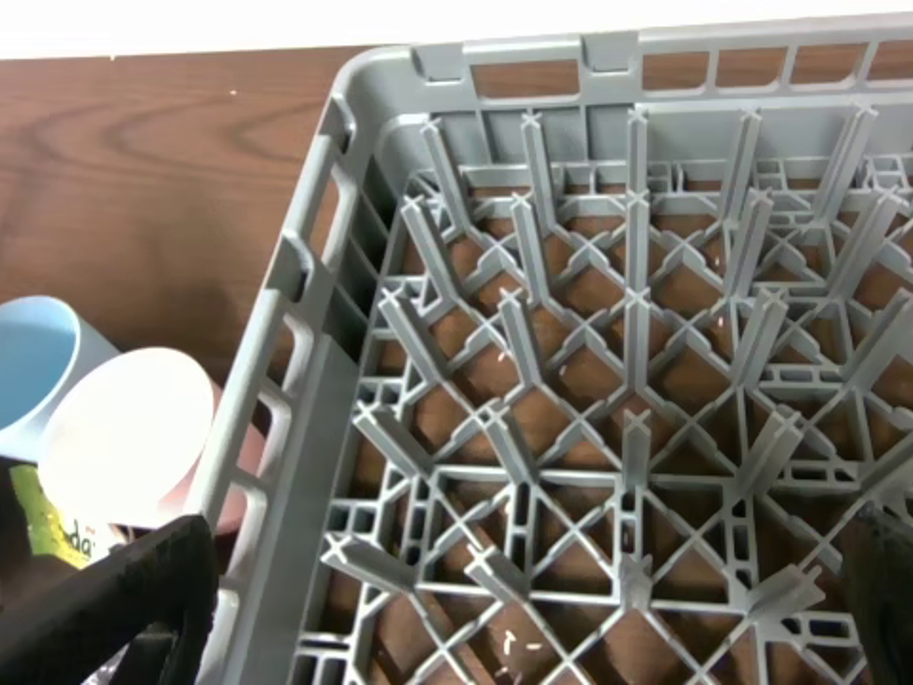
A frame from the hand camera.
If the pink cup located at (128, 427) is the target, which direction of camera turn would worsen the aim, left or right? right
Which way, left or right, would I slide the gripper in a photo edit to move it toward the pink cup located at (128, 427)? left
